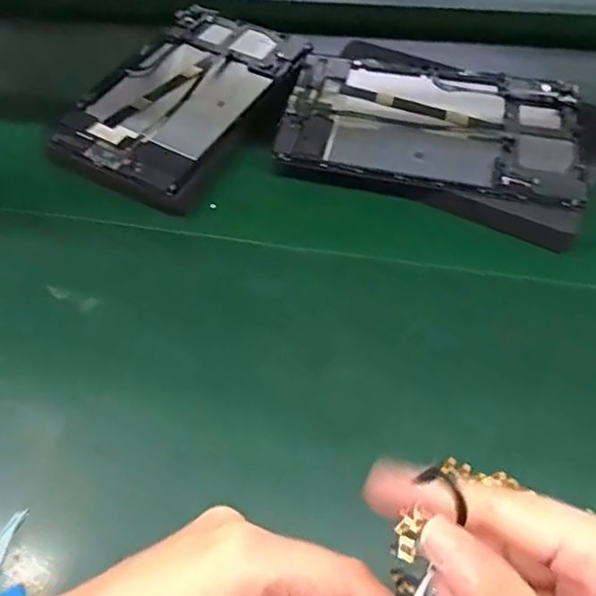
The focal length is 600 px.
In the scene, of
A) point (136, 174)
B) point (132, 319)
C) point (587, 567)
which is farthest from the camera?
point (132, 319)

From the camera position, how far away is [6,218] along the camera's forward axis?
1.560 feet

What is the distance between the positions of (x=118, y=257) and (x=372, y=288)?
0.23 meters

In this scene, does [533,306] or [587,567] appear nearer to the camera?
[587,567]

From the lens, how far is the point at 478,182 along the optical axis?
477 millimetres

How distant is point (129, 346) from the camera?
1.765 feet

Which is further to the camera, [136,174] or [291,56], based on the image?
[291,56]

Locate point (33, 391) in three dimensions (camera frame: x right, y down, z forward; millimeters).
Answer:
(-218, 74, 478)

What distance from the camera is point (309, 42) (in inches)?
22.69

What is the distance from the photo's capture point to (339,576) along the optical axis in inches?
8.35

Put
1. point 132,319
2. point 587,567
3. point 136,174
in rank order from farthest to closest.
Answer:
point 132,319 → point 136,174 → point 587,567

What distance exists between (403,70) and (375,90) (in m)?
0.04

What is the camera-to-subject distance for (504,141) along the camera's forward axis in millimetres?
502

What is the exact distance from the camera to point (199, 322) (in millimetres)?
571

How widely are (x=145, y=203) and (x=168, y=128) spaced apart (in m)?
0.08

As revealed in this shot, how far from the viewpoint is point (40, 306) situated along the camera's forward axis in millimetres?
468

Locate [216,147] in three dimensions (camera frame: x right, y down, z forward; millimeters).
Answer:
(-70, -131, 493)

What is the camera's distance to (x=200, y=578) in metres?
0.20

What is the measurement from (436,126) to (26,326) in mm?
378

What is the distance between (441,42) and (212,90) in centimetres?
27.3

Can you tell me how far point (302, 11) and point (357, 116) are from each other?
213mm

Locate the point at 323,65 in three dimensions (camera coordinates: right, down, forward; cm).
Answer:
(2.3, -22.5, 55.2)
